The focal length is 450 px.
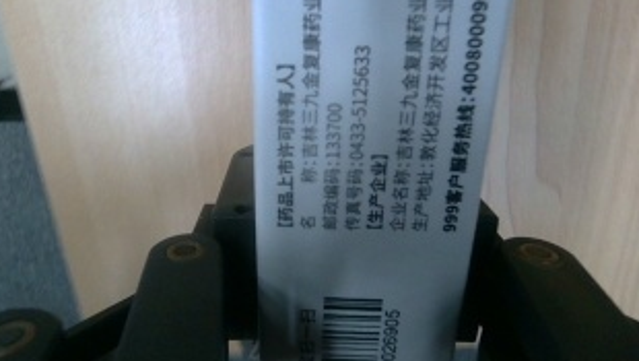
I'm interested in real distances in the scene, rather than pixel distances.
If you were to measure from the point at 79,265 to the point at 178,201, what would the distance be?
0.070 metres

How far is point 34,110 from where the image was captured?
20.1 cm

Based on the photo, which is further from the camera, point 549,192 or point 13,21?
point 549,192

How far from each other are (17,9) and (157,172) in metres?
0.094

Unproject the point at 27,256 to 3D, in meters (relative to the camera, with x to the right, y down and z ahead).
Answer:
(-0.619, 0.163, 0.915)

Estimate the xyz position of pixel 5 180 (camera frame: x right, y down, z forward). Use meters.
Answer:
(-0.623, 0.001, 0.845)

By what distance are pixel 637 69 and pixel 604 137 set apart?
33 millimetres

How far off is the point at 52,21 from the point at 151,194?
0.091m

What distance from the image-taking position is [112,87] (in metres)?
0.199

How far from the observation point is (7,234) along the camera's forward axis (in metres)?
0.893

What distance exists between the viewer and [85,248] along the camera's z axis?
0.232 m

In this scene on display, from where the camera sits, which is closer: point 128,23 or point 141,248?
point 128,23

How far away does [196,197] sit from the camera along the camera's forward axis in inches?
8.75

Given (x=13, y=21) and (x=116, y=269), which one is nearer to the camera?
(x=13, y=21)

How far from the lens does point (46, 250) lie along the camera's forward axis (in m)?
0.910

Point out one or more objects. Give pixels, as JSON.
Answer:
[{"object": "white printed carton", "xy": [380, 120]}]

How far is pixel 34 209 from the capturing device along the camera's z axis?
87.2cm

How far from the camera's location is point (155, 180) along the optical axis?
0.715ft
